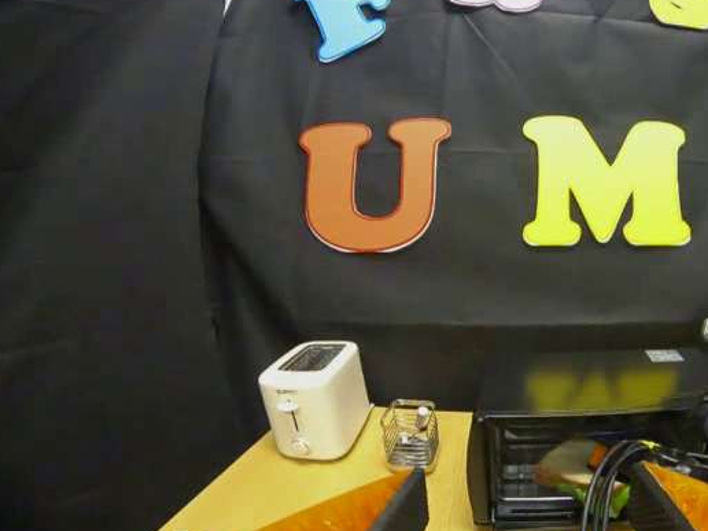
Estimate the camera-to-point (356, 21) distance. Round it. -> Around 82 cm.
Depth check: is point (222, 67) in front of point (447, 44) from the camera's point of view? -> No.
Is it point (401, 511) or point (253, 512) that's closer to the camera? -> Point (401, 511).
